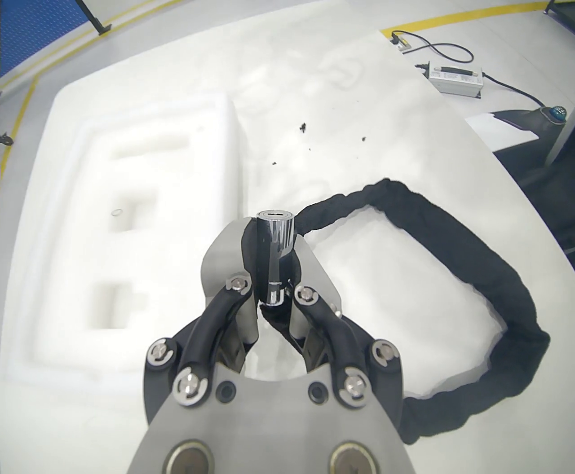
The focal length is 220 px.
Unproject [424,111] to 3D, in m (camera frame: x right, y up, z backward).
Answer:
(0.184, 0.160, -0.252)

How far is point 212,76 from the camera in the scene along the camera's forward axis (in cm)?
32.8

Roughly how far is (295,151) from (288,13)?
33.9 centimetres

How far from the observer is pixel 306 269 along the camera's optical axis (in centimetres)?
9.7

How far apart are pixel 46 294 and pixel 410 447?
1.085ft

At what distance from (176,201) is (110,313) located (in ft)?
0.39

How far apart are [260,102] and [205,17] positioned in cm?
214.5

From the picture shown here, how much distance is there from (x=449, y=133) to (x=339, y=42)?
0.23m

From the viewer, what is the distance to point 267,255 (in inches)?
4.02

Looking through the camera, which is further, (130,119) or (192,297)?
(130,119)

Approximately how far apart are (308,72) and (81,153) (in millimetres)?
324

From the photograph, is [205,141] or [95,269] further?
[205,141]

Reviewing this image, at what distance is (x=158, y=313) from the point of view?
16.9 centimetres

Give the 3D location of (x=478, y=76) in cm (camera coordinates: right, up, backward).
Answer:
(94.8, 76.7, -89.6)

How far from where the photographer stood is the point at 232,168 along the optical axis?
0.23m

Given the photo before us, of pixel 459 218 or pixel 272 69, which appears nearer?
pixel 459 218

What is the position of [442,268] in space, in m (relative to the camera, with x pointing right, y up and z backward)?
(0.149, -0.024, -0.185)

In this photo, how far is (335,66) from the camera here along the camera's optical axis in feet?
0.99

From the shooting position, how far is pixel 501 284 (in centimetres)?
15.6

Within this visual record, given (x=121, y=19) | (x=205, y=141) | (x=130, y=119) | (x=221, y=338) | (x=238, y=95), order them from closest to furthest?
(x=221, y=338) < (x=205, y=141) < (x=130, y=119) < (x=238, y=95) < (x=121, y=19)

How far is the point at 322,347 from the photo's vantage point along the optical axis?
0.241 feet

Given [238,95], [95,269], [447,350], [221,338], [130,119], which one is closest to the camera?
[221,338]

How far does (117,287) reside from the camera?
0.623 feet
